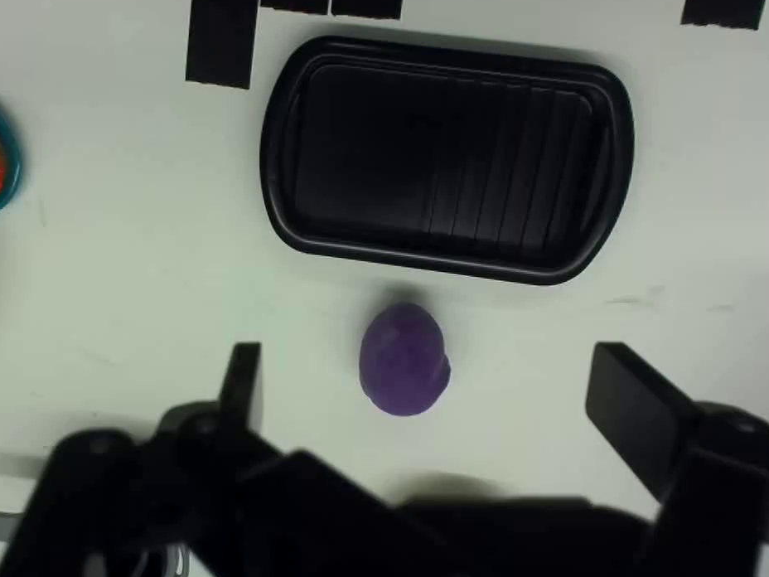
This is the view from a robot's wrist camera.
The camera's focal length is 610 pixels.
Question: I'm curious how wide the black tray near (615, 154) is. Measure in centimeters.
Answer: Around 16.0 centimeters.

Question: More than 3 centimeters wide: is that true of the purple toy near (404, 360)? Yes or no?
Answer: Yes.

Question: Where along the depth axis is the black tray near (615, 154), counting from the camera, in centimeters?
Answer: Around 42.5 centimeters.

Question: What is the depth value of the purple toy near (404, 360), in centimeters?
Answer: Around 44.6 centimeters.

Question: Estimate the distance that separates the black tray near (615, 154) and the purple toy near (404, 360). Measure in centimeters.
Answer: Around 20.6 centimeters.

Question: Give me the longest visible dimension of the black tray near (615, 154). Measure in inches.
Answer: Around 10.4 inches.

